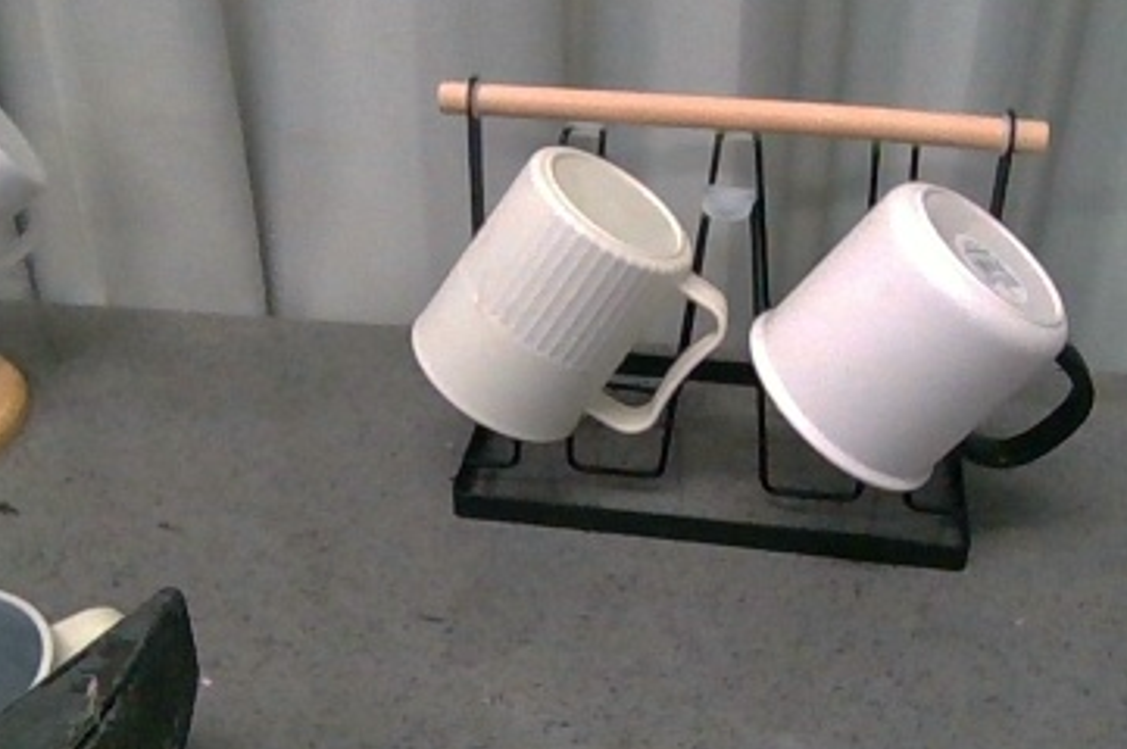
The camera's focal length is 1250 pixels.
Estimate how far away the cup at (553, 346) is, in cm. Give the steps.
Real span ≈ 11.6 cm
Edges: (493, 430), (661, 201)
Apparent span = √((661 − 493)² + (430 − 201)²) = 284 px
Depth = focal length × real span ÷ apparent span = 1250 × 11.6 ÷ 284 = 51.1 cm
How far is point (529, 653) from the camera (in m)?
0.487
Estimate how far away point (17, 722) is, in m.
0.080
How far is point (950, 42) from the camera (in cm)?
60.3
